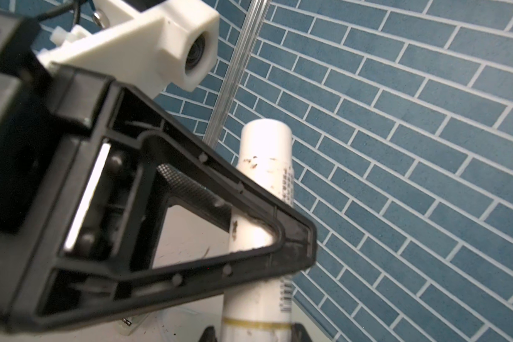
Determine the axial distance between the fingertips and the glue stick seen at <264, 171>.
About 3.2 centimetres along the axis.
